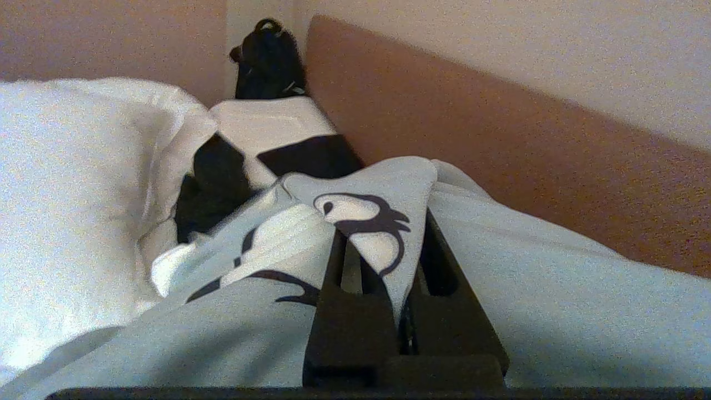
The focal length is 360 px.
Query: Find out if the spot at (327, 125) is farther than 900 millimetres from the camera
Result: Yep.
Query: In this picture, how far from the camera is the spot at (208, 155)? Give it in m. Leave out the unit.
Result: 0.892
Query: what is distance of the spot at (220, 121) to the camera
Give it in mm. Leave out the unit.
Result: 1093
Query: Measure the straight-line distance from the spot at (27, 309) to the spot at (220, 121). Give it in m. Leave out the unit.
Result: 0.701
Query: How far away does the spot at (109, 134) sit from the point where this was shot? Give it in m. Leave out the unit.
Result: 0.779
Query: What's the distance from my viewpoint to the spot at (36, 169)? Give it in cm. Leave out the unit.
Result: 65.5
